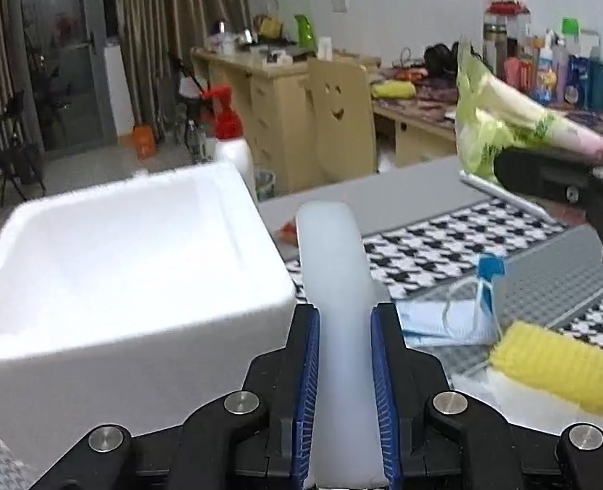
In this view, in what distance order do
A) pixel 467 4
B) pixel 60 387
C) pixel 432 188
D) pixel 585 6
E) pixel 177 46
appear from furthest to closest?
pixel 177 46 > pixel 467 4 > pixel 585 6 > pixel 432 188 > pixel 60 387

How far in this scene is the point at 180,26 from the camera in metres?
3.37

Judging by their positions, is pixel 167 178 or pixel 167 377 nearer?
pixel 167 377

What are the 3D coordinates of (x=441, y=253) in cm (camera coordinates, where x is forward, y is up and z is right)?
(49.2, -1.1, 15.9)

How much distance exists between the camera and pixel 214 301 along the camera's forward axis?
181 millimetres

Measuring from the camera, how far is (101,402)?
0.582 ft

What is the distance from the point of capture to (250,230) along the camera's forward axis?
9.14 inches

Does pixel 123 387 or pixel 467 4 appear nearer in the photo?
pixel 123 387

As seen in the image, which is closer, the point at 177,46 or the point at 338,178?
the point at 338,178

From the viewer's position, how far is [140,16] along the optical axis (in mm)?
3183

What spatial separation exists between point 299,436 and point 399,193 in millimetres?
587

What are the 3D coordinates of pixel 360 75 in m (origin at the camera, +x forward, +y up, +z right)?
(1.132, 0.455, 0.155)

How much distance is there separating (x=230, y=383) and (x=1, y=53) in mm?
3906

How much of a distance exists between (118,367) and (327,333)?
0.10 metres

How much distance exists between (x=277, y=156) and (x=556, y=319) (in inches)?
71.24

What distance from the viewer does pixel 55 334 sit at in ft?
0.55

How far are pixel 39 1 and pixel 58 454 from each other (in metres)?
4.05

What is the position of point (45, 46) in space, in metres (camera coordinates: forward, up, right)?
(3.104, 1.624, -2.255)

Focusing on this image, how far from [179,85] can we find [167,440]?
3.30 m

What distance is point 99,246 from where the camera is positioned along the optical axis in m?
0.31

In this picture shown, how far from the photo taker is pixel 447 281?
1.454 ft

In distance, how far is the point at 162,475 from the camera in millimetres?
71

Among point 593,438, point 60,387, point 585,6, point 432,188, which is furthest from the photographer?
point 585,6
